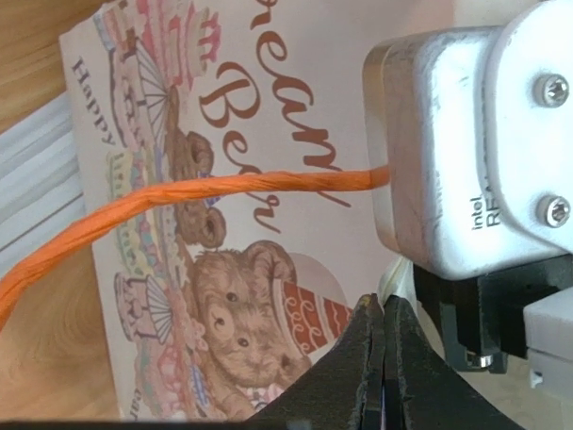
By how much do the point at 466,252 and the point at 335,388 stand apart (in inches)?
1.25

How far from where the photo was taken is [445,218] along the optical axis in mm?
97

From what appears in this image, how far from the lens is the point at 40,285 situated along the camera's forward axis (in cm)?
34.8

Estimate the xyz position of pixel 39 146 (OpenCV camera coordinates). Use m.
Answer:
(-0.124, -0.035, 0.339)

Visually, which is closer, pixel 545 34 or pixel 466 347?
pixel 545 34

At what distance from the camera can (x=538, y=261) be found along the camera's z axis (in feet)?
0.346

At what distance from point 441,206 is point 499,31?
30 millimetres

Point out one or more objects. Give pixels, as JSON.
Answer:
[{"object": "cartoon bear", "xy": [243, 305]}, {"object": "paper bag", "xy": [201, 158]}]

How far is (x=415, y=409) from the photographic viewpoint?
0.256 ft

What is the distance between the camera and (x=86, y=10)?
34.1cm

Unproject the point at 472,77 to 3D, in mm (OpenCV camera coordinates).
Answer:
(29, -22, 94)

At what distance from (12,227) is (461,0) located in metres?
0.275

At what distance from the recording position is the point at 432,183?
9.6 centimetres

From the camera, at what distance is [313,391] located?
87 mm

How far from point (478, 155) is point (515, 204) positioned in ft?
0.034

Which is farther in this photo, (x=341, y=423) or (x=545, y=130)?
(x=545, y=130)

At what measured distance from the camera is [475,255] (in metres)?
0.100

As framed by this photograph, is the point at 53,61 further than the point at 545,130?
Yes
